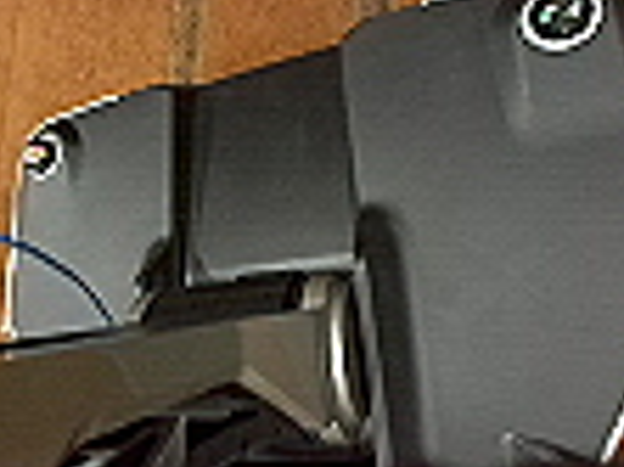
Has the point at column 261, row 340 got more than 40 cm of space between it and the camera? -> no
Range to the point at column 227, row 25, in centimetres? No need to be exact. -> 81 cm
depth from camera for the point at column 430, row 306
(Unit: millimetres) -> 391 mm
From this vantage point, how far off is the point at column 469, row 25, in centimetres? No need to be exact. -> 43 cm
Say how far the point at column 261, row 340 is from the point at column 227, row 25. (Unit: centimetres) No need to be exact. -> 67 cm
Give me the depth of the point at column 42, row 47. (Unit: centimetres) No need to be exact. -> 94 cm
